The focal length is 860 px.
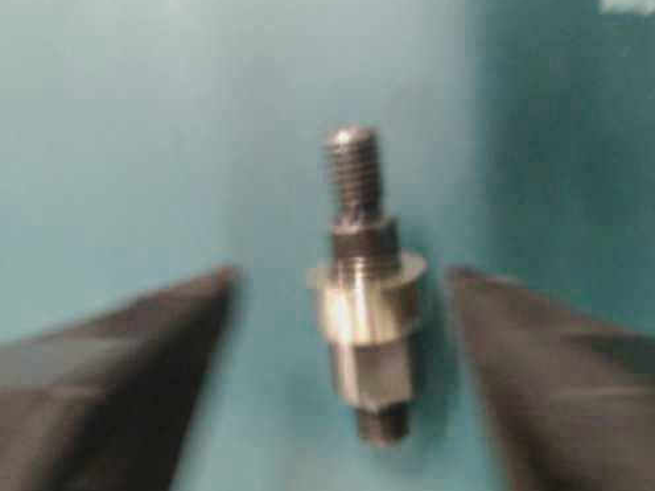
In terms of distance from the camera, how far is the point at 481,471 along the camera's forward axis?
0.181 meters

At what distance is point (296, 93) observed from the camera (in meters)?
0.193

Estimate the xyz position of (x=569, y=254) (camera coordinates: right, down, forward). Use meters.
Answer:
(0.052, 0.002, 0.181)

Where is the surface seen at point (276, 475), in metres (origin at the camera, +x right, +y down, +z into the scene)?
(-0.011, 0.050, 0.187)

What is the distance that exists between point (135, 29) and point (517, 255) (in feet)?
0.331

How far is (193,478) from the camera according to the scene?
7.47 inches

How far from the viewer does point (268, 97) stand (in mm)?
194

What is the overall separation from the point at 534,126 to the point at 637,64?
0.025 metres

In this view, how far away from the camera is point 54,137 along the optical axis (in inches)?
7.92

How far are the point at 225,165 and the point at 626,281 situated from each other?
91 mm

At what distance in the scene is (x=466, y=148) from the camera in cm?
18.7

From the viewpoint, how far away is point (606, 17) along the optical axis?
0.604 ft

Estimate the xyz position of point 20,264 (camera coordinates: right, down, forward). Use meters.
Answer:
(-0.071, 0.004, 0.200)

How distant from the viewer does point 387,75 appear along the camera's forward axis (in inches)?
7.50

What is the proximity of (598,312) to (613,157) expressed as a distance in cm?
3.3

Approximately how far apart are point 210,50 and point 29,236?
6.0cm

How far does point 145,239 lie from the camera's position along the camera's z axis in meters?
0.196

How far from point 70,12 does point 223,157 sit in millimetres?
51
